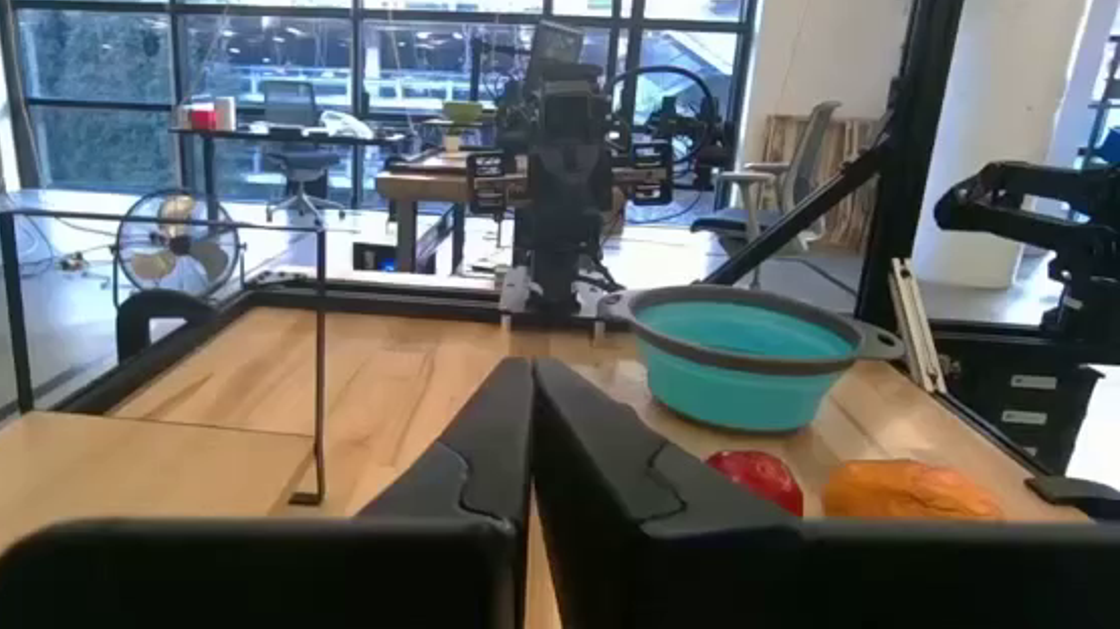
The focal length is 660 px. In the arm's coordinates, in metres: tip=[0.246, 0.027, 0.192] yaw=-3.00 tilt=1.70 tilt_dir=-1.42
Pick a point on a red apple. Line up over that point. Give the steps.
Red apple: pixel (753, 468)
Where the gripper would land: below the picture
Gap right in the picture: about 0.160 m
Gap up in the picture: about 0.255 m
Picture right, in the arm's axes = (cos(yaw), sin(yaw)) = (cos(-3.00), sin(-3.00)) = (-0.990, -0.141)
Picture up, in the arm's axes = (-sin(yaw), cos(yaw)) = (0.141, -0.990)
Move = gap right * picture right + gap up * picture up = 0.160 * (-0.990, -0.141) + 0.255 * (0.141, -0.990) = (-0.122, -0.275) m
Goal = tip + move = (0.246, 0.027) + (-0.122, -0.275) = (0.124, -0.248) m
Length of the move = sqrt((-0.122)^2 + (-0.275)^2) = 0.301 m
Lined up before the move (within 0.02 m)? 0.301 >= 0.02, so no
